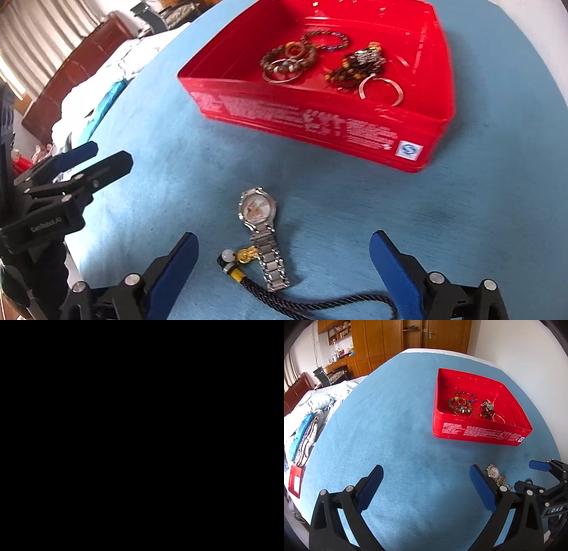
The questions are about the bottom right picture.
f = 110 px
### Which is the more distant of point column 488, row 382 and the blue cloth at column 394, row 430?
Point column 488, row 382 is more distant.

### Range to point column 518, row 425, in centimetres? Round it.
Somewhere near 23 cm.

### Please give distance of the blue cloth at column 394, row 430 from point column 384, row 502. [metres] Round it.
The distance is about 0.15 m.

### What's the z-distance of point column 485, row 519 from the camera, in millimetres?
About 126 mm from the camera.

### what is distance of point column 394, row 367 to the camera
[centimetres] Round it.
Maybe 47 cm.

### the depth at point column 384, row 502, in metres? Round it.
Somewhere near 0.14 m.

